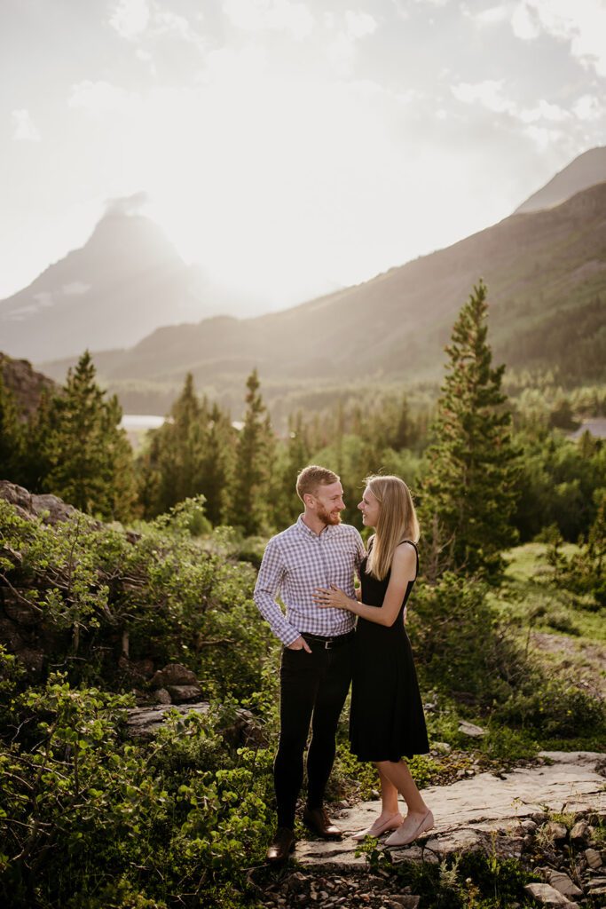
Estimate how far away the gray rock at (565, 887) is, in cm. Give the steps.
Endpoints: (547, 872), (581, 897)
True size ≈ 31.4 cm
Size in the image = √((581 - 547)² + (897 - 872)²) = 42 px
Focal length ≈ 580 px
Distance from the camera = focal length × true size / size in the image = 580 × 31.4 / 42 = 433.6 cm
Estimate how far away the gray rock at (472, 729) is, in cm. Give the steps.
Endpoints: (458, 725), (485, 735)
True size ≈ 39.5 cm
Size in the image = √((485 - 458)² + (735 - 725)²) = 29 px
Distance from the camera = focal length × true size / size in the image = 580 × 39.5 / 29 = 790.0 cm
